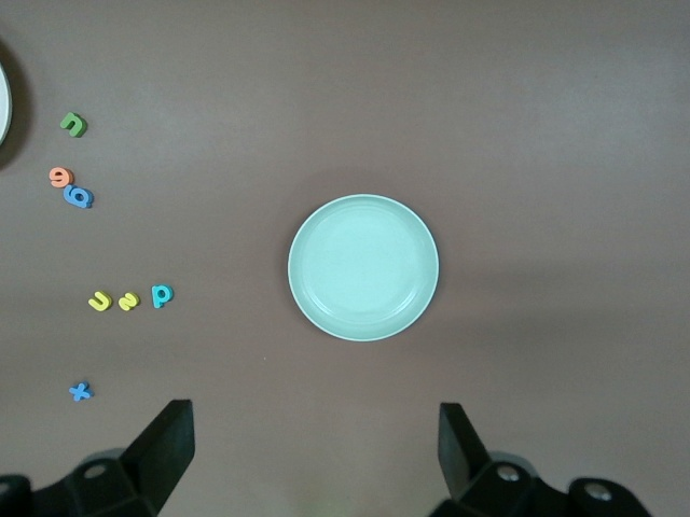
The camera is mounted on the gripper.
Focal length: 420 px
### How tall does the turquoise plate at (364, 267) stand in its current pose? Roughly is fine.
18 mm

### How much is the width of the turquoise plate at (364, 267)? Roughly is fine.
198 mm

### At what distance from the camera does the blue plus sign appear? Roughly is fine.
597 mm

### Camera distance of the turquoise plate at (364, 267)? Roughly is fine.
569 mm

